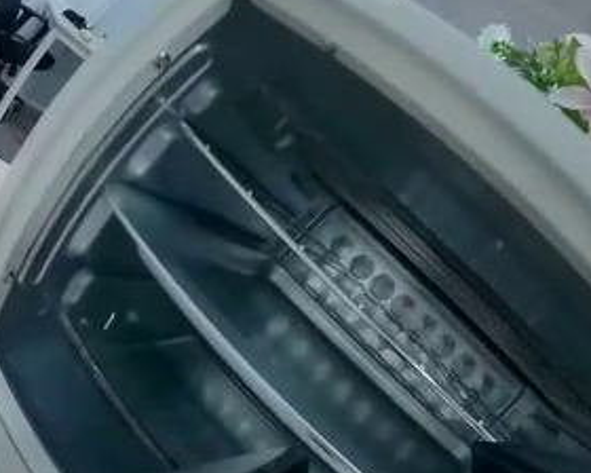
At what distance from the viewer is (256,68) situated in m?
0.155

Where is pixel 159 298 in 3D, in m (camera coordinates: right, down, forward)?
(-0.112, 0.047, 0.262)

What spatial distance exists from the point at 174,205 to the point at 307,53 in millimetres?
120

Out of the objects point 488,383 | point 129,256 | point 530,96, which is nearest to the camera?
point 530,96

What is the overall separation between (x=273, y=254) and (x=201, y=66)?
0.741 feet

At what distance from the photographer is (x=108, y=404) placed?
178mm

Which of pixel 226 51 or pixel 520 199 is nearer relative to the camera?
pixel 520 199

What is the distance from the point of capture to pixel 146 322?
26.7 centimetres

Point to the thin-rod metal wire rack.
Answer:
(273, 220)

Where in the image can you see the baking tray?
(332, 419)

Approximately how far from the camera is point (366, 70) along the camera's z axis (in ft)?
0.345

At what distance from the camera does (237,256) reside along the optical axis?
0.991 feet

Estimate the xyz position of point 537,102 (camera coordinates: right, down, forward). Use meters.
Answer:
(0.066, -0.043, 0.074)

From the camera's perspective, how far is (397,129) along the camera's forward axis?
0.114m

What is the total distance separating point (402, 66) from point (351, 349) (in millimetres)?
281

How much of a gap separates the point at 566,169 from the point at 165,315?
0.300m

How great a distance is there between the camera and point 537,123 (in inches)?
2.90

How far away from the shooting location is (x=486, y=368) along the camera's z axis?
265 mm

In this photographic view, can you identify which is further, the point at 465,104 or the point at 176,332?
the point at 176,332
